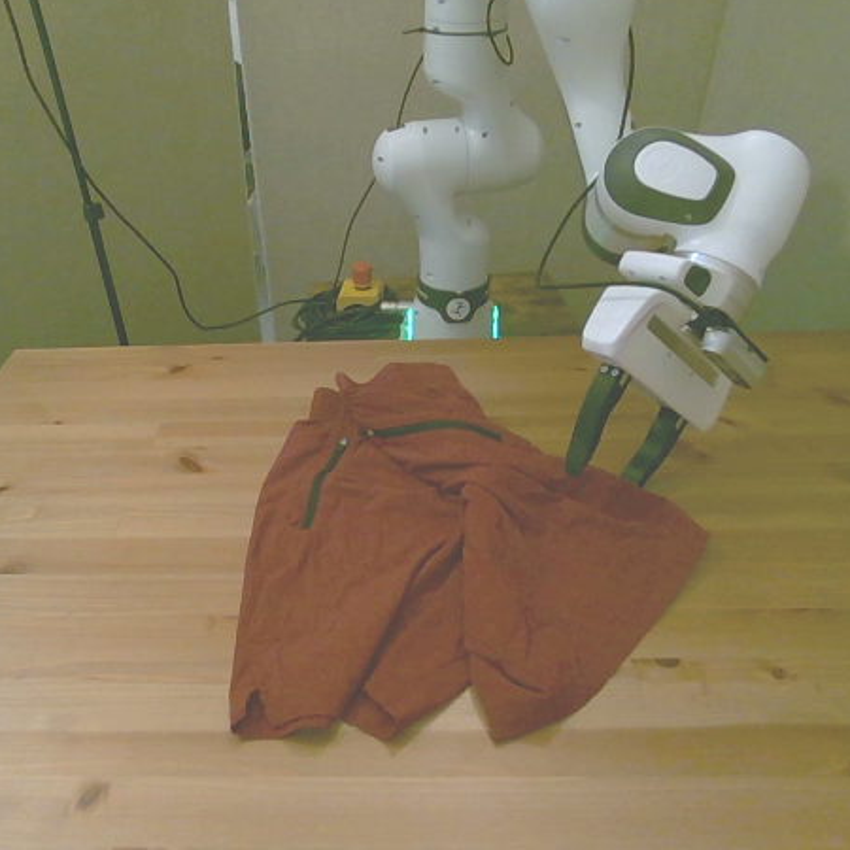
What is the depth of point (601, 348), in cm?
62.4
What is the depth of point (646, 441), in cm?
71.0
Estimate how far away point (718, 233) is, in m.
0.647
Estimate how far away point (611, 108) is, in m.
0.777
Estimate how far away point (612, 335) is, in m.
0.613
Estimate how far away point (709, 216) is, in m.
0.642
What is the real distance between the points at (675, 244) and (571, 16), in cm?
24.5
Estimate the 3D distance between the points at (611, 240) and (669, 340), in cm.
14.0
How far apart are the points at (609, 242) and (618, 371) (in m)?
0.177
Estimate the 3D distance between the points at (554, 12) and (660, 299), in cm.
31.2
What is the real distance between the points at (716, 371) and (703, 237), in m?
0.132
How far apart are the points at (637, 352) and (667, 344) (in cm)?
3.9
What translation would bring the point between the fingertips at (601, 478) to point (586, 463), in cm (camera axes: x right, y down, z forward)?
-2.5, -1.7, -3.5
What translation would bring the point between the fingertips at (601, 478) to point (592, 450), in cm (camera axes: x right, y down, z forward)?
-2.1, -2.9, -3.6
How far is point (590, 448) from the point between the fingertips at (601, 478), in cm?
5.4
